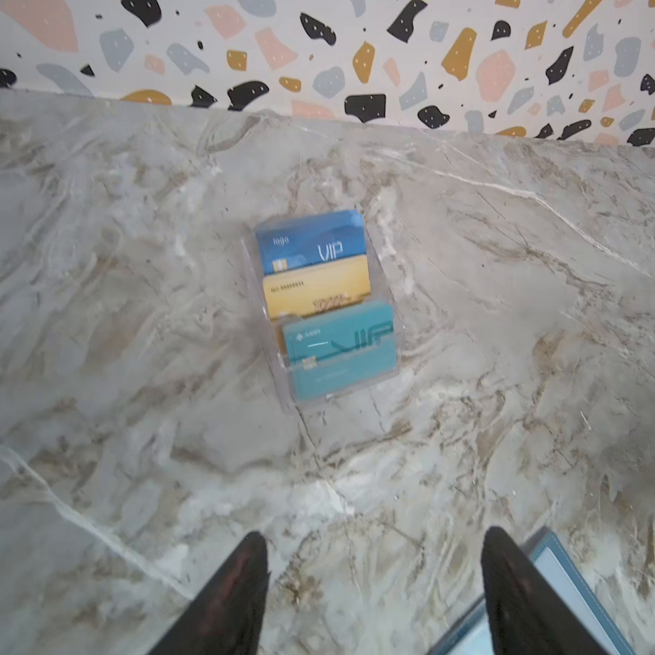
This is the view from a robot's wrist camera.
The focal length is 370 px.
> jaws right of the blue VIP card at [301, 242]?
Yes
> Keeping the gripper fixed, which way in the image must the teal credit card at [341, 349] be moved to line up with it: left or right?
Right
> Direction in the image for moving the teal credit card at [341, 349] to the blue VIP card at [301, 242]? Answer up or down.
Up
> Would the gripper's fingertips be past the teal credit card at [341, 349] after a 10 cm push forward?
No
